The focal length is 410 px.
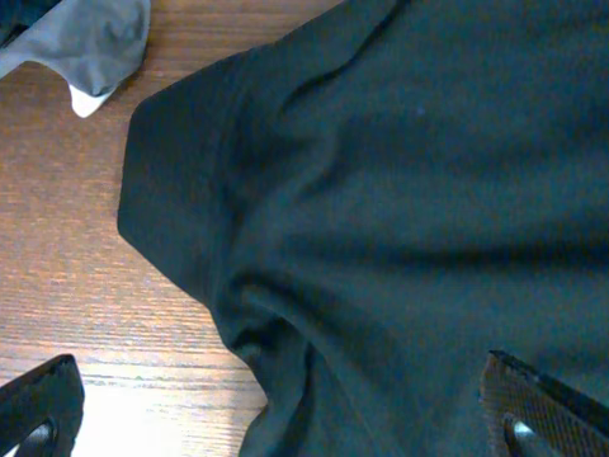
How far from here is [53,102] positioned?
217mm

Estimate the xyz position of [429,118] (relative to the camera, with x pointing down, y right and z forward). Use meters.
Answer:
(-0.054, 0.061, 0.204)

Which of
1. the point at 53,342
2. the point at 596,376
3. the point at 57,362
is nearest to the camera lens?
the point at 57,362

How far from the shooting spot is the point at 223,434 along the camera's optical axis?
21.0 centimetres

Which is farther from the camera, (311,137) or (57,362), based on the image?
(311,137)

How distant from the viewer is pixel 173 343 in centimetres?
21.2

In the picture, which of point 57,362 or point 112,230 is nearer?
point 57,362

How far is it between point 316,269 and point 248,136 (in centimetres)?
7.5

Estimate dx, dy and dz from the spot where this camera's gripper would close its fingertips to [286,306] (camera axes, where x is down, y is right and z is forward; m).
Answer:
(0.005, -0.004, 0.109)

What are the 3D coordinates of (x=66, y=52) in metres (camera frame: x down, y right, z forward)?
(-0.076, -0.103, 0.173)

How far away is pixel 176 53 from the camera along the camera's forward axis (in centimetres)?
21.2

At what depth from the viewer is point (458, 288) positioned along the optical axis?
20.2 cm

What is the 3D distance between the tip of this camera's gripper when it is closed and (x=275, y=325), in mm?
112

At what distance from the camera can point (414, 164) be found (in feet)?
0.670

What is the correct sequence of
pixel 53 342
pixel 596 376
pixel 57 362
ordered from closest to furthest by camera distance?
pixel 57 362
pixel 596 376
pixel 53 342

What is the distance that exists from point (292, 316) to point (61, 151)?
153 mm

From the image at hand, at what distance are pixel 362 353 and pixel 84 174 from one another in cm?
17.3

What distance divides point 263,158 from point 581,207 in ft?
0.504

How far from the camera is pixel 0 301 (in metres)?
0.219

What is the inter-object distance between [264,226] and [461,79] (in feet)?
0.393

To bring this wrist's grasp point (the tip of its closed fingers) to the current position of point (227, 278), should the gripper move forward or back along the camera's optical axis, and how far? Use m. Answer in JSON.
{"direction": "forward", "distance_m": 0.113}

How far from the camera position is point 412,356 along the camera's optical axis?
0.665 feet

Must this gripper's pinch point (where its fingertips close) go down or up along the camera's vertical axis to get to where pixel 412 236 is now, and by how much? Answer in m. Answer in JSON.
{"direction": "up", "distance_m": 0.030}

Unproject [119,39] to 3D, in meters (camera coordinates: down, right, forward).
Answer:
(-0.093, -0.091, 0.198)

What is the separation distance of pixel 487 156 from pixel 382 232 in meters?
0.062

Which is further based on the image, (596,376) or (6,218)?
(6,218)

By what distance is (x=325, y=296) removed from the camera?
0.205 meters
